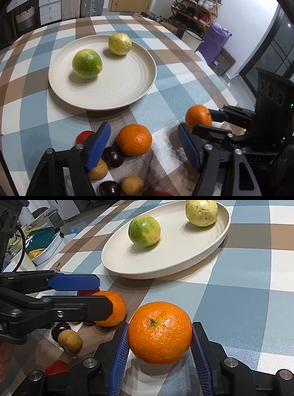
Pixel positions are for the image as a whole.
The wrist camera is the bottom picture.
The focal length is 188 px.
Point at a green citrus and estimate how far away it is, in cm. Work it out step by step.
Location: (144, 231)
Endpoints: (143, 249), (145, 214)
Apparent size = √((145 − 143)² + (249 − 214)²) = 35 px
Real size ≈ 5.1 cm
Distance from the camera = focal length × real size ÷ apparent size = 188 × 5.1 ÷ 35 = 27.4 cm
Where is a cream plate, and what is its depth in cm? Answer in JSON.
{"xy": [120, 263], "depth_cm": 27.8}
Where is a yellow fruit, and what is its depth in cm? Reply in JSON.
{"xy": [201, 210], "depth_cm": 23.8}
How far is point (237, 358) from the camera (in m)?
0.125
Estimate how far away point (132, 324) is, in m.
0.113
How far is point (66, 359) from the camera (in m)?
0.182
